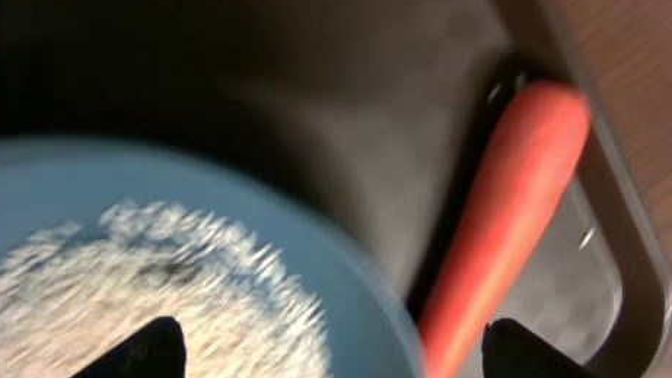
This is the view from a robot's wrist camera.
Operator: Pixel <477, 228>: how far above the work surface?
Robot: Measured up from the work surface, pixel <477, 228> is at 0.02 m.
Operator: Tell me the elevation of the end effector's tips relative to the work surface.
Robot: The tool tip's height over the work surface is 0.09 m.
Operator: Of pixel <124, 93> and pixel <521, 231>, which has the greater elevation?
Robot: Of pixel <124, 93> and pixel <521, 231>, pixel <521, 231> is higher.
